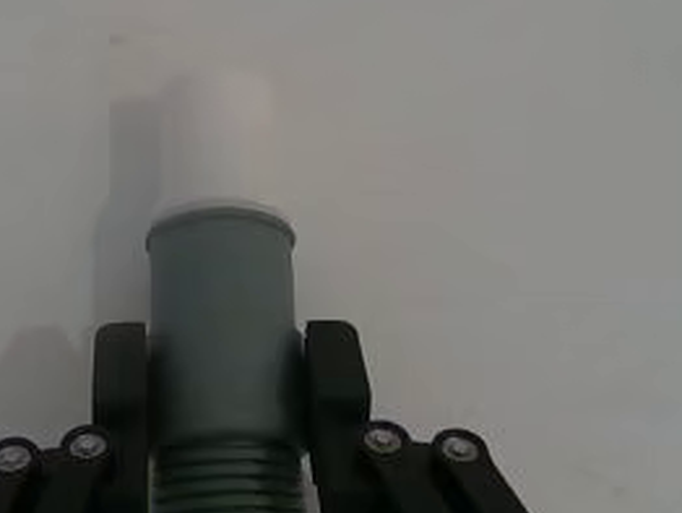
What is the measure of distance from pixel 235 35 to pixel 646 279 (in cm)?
8.6

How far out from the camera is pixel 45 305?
6.65 inches

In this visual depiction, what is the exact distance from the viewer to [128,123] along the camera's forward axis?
18.1cm

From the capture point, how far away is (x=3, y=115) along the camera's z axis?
178 millimetres

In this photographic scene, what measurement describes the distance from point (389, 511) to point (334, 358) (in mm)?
25

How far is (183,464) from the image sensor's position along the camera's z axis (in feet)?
0.493

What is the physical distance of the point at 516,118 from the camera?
0.198m

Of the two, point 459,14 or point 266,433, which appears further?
point 459,14

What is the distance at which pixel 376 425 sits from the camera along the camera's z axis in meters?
0.149

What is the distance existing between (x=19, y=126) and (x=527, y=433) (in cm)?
10.3

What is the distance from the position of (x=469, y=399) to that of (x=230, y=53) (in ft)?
0.246

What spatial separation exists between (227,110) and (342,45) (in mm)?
32

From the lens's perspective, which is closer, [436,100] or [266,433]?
[266,433]

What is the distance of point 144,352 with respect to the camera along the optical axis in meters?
0.154

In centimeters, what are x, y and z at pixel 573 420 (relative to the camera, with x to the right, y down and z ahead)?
(3.9, 2.8, 18.1)

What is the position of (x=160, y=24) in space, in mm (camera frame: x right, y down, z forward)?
(-34, -43, 188)

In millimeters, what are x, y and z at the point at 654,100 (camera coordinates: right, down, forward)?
(59, -30, 204)

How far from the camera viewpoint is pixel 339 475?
145 millimetres

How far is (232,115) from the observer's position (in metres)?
0.172

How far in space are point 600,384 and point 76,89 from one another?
0.106 meters
